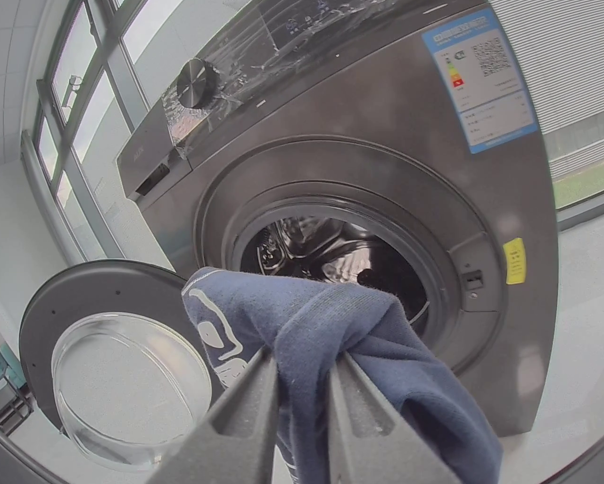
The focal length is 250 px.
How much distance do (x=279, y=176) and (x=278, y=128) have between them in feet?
0.190

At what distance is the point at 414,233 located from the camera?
0.246m

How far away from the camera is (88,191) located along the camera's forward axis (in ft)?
6.742

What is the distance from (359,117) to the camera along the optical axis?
0.202m

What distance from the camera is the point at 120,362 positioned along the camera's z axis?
0.315m

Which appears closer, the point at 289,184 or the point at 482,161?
the point at 482,161

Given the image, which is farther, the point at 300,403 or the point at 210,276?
the point at 210,276

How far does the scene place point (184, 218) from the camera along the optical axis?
0.371m

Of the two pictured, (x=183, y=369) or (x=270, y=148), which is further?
(x=183, y=369)

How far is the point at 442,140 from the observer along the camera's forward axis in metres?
0.184

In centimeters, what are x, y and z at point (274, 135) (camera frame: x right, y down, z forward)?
(-2.9, -11.2, 24.2)

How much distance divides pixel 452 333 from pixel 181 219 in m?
0.431

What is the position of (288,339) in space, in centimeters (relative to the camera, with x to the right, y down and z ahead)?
(-0.4, 3.1, 7.5)

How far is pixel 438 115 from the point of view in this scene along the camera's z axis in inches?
6.87

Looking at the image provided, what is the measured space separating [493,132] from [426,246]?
130 mm

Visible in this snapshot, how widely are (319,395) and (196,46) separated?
145.1cm

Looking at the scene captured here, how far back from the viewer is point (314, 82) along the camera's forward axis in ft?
0.647

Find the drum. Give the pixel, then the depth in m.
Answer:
(315, 243), 0.666 m
